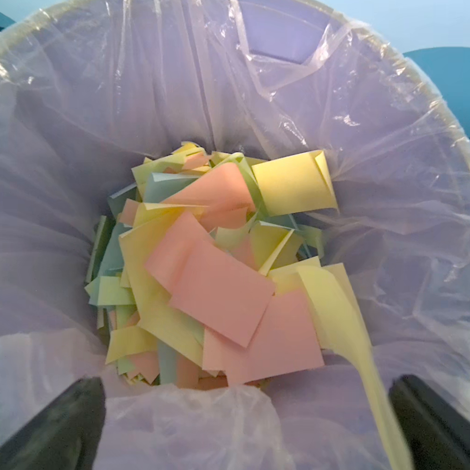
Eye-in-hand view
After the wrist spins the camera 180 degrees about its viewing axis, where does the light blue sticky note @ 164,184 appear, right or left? Right.
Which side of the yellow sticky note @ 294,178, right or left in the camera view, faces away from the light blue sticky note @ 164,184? Right.
